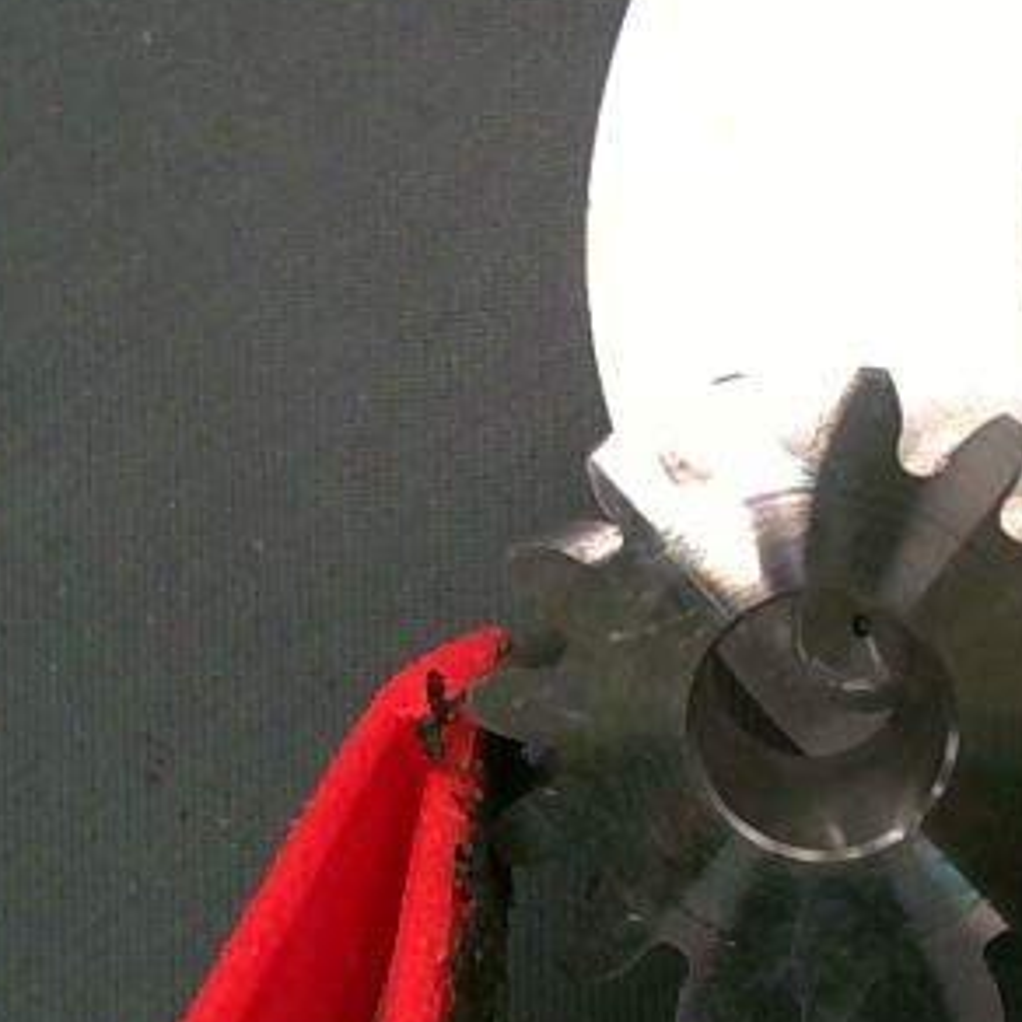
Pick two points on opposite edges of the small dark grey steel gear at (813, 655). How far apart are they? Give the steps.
True size ≈ 3.3 cm
Edge pixels: (757, 444), (901, 981)
Size in the image = √((901 − 757)² + (981 − 444)²) = 556 px
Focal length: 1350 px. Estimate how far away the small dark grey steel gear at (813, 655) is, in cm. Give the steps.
Distance from the camera = focal length × true size / size in the image = 1350 × 3.3 / 556 = 8.0 cm
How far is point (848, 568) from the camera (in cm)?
8.1
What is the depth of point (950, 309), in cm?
13.2
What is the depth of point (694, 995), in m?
0.081
